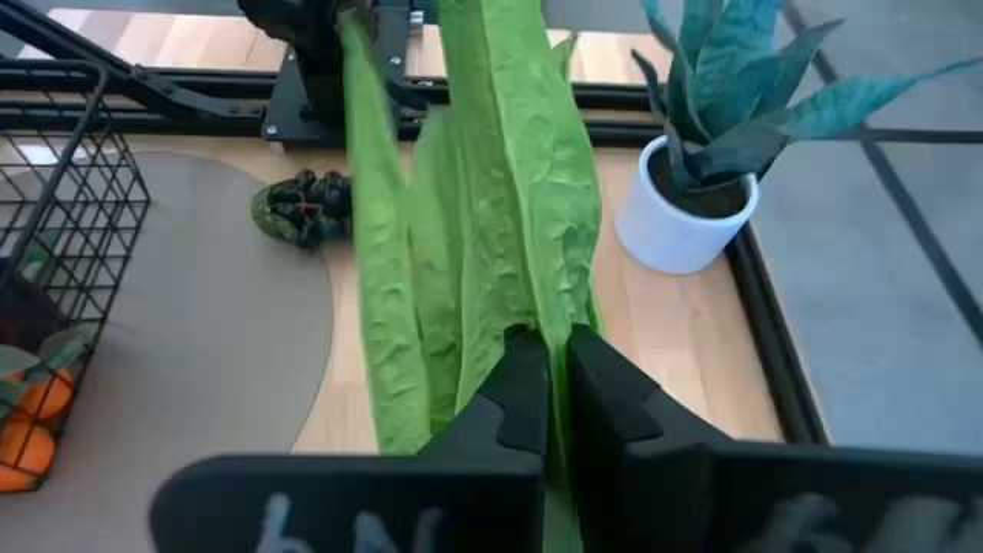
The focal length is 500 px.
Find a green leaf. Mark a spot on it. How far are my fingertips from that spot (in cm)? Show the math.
Where the fingertips would meet: at (538, 361), depth ≈ 10.9 cm
Green leaf: at (390, 331), depth ≈ 13.3 cm
Forward = object depth − fingertip depth = 13.3 − 10.9 = 2.4 cm
Right of the fingertips ≈ -3.7 cm
Down from the fingertips ≈ -0.4 cm
Total distance = √(forward² + right² + down²) = √(2.4² + (-3.7)² + (-0.4)²) = 4.4 cm
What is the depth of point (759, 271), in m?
0.426
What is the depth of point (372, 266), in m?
0.139
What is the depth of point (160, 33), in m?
0.559
